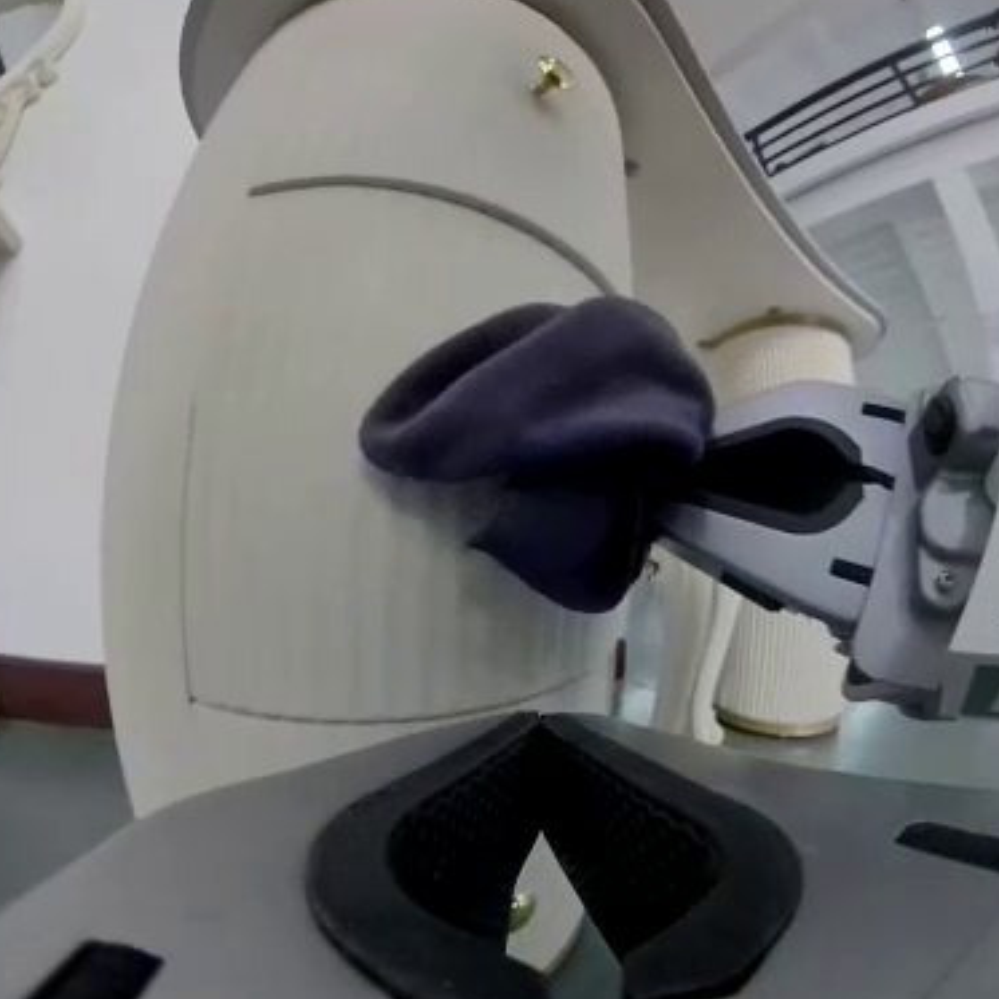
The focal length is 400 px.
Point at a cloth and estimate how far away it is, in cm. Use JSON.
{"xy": [545, 437], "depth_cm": 12.8}
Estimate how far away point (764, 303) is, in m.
0.587
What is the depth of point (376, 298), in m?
0.145
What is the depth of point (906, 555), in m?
0.098
